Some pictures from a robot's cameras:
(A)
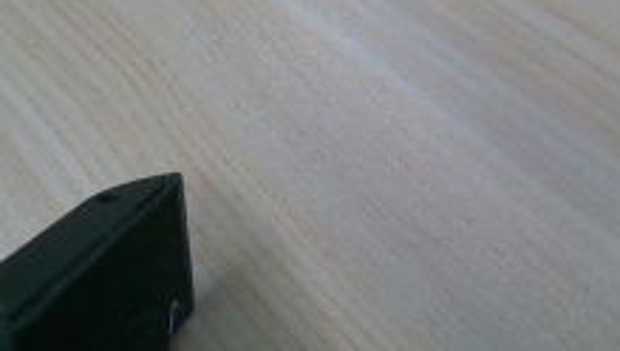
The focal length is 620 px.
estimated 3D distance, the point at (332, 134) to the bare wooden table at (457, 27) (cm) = 3.4
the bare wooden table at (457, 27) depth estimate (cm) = 11.9
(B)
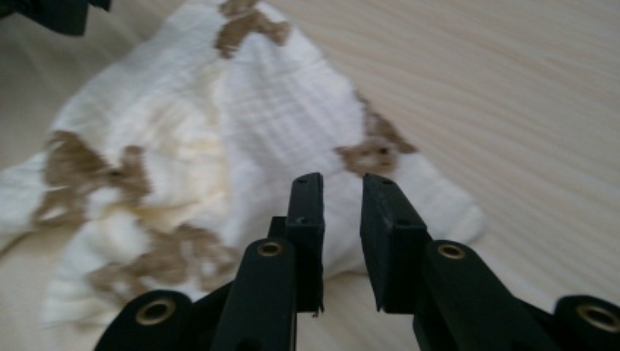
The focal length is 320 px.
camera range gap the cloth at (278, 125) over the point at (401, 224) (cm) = 12.3
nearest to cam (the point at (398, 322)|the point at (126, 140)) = point at (398, 322)
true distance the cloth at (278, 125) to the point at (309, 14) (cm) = 10.8
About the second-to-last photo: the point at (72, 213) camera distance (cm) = 7.7
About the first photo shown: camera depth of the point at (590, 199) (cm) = 10.0
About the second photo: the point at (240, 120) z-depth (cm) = 18.9
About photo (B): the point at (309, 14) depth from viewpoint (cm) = 24.7
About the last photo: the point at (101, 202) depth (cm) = 14.8
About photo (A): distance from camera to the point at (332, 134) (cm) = 11.3
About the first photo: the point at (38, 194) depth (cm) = 11.8
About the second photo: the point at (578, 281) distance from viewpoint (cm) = 14.0
